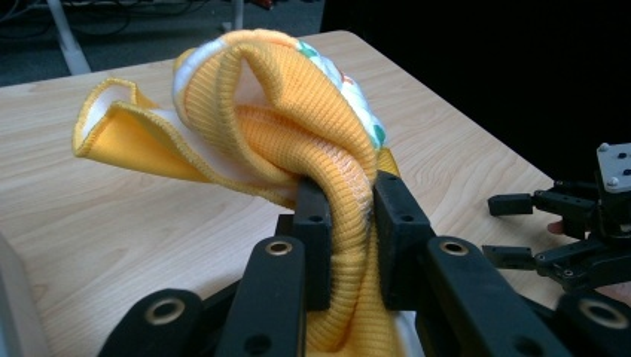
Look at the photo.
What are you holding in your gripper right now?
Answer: I'm holding a bunched-up yellow cloth with a white patterned side.
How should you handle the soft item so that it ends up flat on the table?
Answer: Lower it gently, release it, then grip its edges or corners and spread it out.
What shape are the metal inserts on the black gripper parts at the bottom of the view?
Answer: They are round, like small rings.
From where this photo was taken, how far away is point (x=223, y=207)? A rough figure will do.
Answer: 0.29 m
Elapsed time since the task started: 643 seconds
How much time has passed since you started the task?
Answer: 643 seconds have passed since the task started.
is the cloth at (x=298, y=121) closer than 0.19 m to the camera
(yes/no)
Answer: Yes
